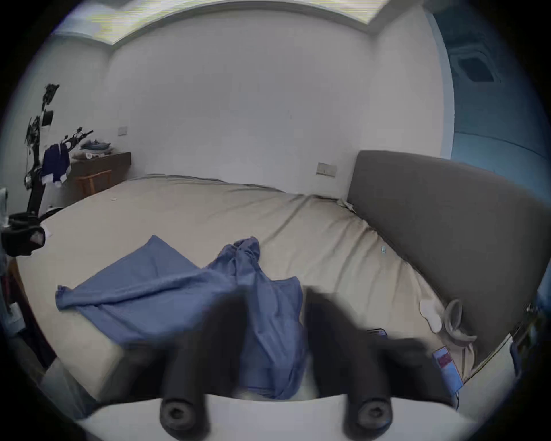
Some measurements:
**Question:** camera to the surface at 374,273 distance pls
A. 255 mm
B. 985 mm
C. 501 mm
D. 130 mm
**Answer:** C

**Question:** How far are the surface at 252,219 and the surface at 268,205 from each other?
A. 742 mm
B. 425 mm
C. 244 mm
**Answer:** C

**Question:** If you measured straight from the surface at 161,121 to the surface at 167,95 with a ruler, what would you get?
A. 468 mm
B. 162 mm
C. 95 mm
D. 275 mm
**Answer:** D

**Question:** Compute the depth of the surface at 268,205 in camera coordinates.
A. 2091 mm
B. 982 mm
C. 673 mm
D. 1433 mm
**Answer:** B

